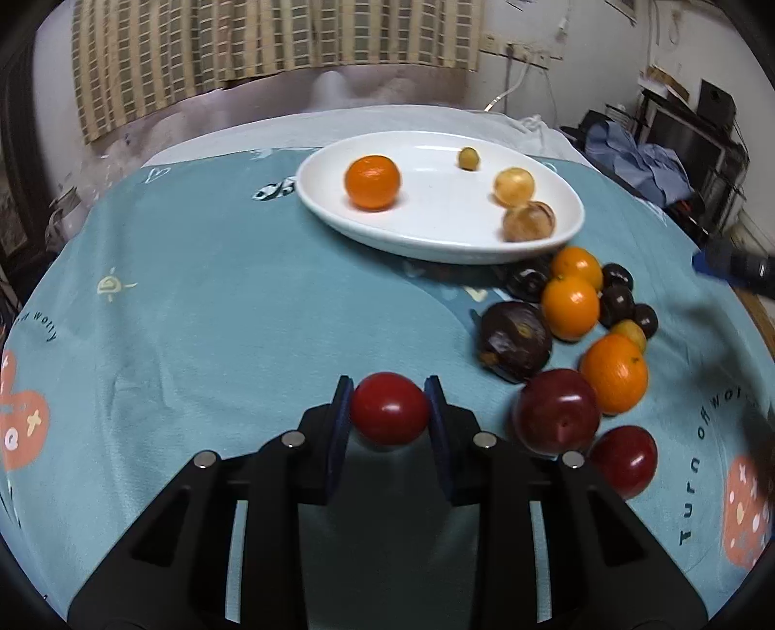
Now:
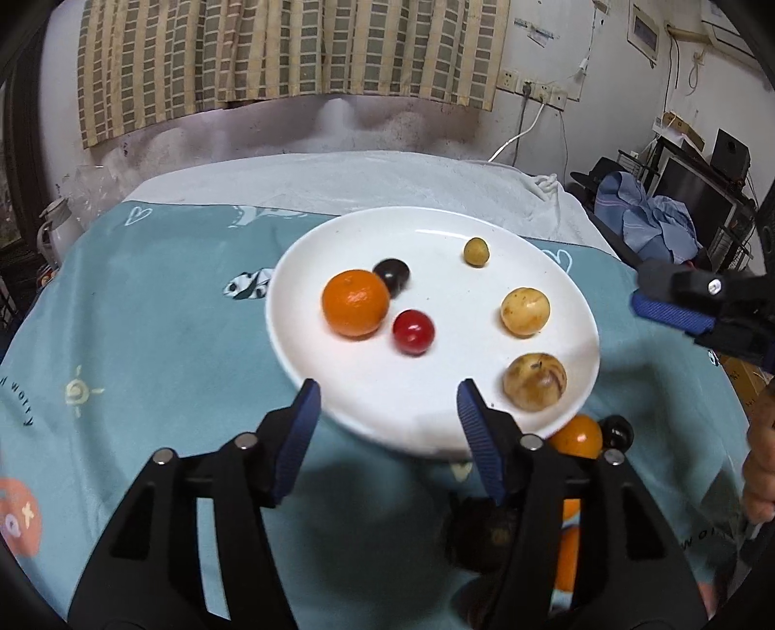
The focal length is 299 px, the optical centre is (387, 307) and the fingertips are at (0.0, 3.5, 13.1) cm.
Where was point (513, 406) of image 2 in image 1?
[513, 241]
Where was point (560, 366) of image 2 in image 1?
[547, 205]
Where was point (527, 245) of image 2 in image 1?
[513, 152]
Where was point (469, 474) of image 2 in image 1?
[485, 296]
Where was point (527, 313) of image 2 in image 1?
[515, 183]
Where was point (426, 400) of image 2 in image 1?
[439, 241]
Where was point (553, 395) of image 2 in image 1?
[545, 225]
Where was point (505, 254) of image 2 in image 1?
[494, 160]
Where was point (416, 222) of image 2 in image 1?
[415, 141]
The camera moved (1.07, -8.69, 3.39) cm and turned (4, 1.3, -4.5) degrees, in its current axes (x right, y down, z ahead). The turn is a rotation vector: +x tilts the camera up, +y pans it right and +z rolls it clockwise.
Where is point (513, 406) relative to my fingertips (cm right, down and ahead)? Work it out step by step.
Same point in image 1: (513, 241)
Lens distortion: too large to triangulate
Depth by eye ≈ 17.2 cm
Right of the camera ≈ 8.0 cm
Down from the camera ≈ 6.3 cm
From the fingertips = (right, down, depth) - fingertips = (8.0, 6.3, 17.2) - (0.0, 3.5, 13.1) = (8.0, 2.8, 4.1) cm
If I closed now, would that point be between the fingertips? no
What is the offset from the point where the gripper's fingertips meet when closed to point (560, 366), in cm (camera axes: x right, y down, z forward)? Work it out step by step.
Same point in image 1: (547, 205)
Lens distortion: too large to triangulate
Depth by eye ≈ 15.7 cm
Right of the camera ≈ 10.5 cm
Down from the camera ≈ 3.6 cm
From the fingertips = (right, down, depth) - fingertips = (10.5, 3.6, 15.7) - (0.0, 3.5, 13.1) = (10.5, 0.1, 2.6) cm
If I closed now, would that point be between the fingertips? no
